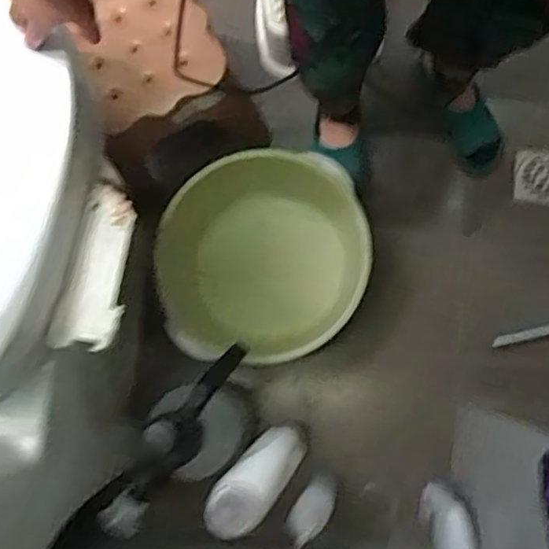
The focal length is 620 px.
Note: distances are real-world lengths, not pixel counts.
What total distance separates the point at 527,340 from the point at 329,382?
1.186 feet

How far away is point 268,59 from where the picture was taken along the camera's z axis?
46.08 inches

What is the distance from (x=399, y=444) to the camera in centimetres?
106.9

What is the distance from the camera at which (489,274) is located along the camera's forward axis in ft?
3.691

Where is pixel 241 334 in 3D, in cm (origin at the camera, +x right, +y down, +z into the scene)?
(-5.2, 10.1, 108.3)

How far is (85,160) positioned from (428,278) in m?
0.664

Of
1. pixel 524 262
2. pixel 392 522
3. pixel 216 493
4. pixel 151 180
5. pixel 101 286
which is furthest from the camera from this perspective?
pixel 151 180

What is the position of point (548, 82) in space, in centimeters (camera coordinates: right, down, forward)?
(51.4, -35.8, 108.8)

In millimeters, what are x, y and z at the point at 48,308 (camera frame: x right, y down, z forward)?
(-234, 34, 678)

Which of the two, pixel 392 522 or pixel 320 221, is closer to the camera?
pixel 392 522

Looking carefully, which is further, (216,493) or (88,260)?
(216,493)

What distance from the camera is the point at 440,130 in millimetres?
1123

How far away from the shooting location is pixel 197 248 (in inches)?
43.23

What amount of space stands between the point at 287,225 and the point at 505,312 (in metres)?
0.430

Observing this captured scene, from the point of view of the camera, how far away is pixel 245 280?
3.631 ft

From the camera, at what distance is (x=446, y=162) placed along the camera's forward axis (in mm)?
1137

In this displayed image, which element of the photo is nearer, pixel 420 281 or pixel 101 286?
pixel 101 286

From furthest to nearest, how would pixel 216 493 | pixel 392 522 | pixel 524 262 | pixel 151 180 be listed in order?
1. pixel 151 180
2. pixel 524 262
3. pixel 392 522
4. pixel 216 493

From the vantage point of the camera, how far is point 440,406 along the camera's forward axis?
1.084 meters

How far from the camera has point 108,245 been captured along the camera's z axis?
70.7 centimetres

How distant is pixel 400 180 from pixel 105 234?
619 mm

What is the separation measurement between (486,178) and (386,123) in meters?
0.220

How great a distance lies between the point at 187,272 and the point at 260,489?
0.396m
